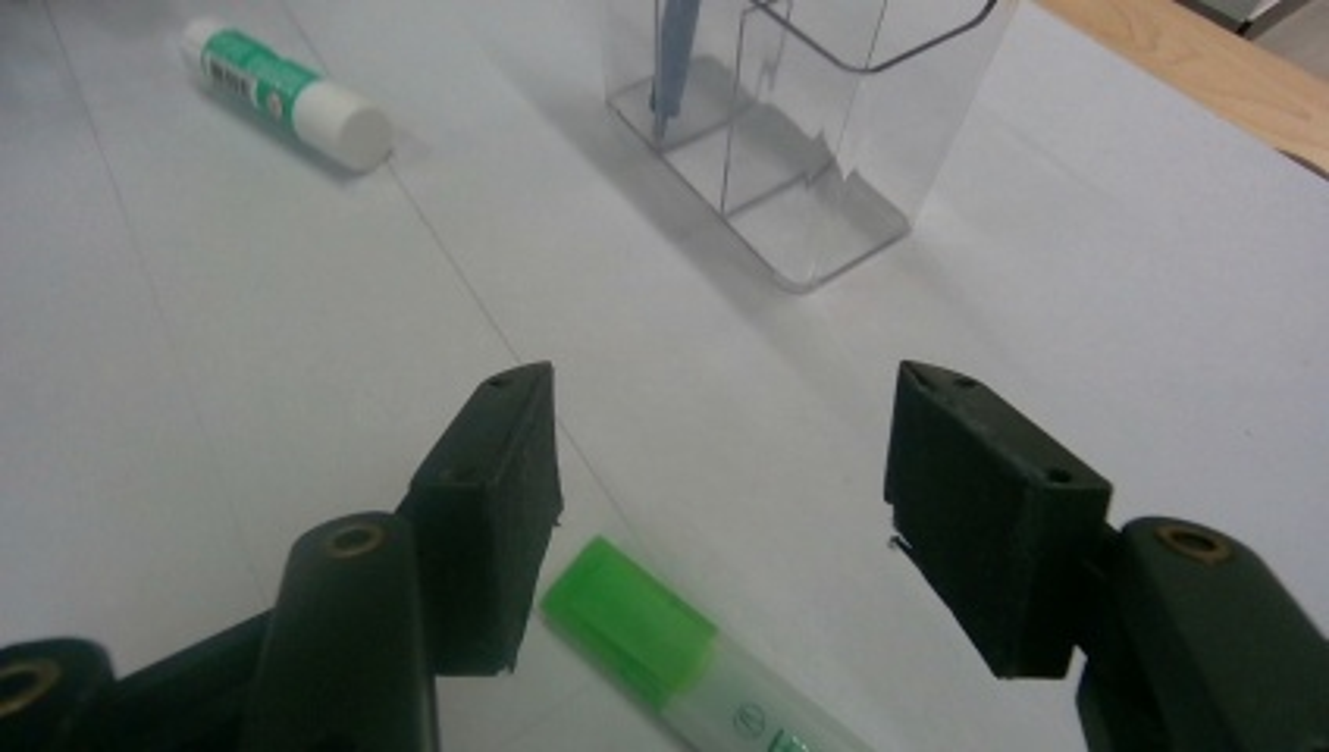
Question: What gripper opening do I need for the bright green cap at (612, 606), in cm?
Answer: About 2.3 centimeters.

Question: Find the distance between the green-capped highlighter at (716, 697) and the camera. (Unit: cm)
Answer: About 15.6 centimeters.

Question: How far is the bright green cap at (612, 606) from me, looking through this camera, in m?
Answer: About 0.166 meters.

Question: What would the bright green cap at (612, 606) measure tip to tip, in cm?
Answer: About 4.1 centimeters.

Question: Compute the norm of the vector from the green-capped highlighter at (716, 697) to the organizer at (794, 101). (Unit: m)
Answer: About 0.150 meters.

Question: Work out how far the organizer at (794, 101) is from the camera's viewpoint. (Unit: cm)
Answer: About 18.0 centimeters.

